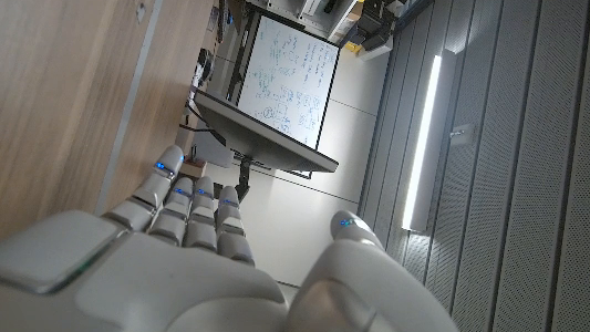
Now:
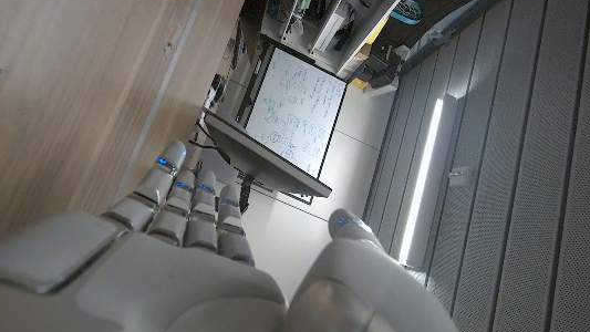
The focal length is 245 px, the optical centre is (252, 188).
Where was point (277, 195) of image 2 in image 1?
[275, 172]
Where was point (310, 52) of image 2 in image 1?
[299, 17]
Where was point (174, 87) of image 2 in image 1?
[155, 63]
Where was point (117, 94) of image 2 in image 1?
[80, 71]
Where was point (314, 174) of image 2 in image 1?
[313, 147]
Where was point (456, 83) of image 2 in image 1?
[454, 36]
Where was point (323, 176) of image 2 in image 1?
[321, 148]
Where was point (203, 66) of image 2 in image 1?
[185, 39]
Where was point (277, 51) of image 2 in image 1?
[263, 19]
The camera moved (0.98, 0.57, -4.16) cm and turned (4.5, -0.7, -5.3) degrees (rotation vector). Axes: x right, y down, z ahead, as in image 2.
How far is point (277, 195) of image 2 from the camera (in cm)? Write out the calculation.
Match in image 1: (275, 172)
Lens distortion: small
Corrected for the turn = (275, 172) rotated by (-4.5, 0.7, 5.3) degrees = (278, 194)
Parallax in x = 278 - 277 = 1 px, too small to triangulate
Depth ≈ 231.0 cm
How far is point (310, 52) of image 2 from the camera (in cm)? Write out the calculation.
Match in image 1: (299, 17)
Lens distortion: small, but non-square pixels can throw off triangulation
Depth ≈ 213.3 cm
